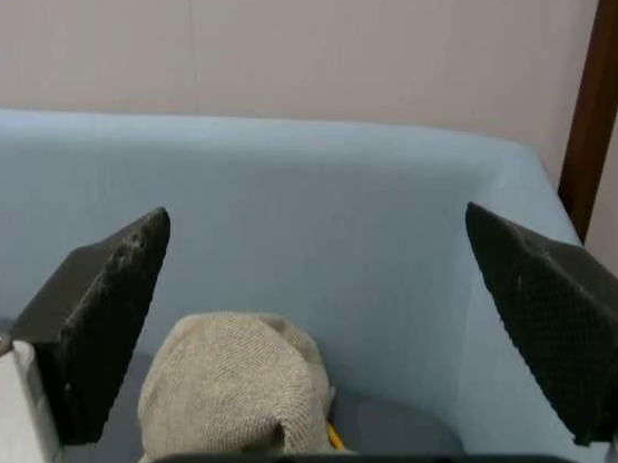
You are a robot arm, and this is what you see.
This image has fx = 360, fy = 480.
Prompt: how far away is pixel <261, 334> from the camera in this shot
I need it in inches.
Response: Roughly 17.6 in.

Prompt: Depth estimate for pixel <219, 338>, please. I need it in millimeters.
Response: I'd say 457 mm.

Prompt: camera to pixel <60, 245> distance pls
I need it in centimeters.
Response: Roughly 73.7 cm from the viewpoint.

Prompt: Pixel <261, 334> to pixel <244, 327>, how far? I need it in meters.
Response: Best guess: 0.025 m.

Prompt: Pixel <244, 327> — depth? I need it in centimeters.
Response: The depth is 45.8 cm.

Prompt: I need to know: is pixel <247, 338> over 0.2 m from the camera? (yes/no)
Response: yes

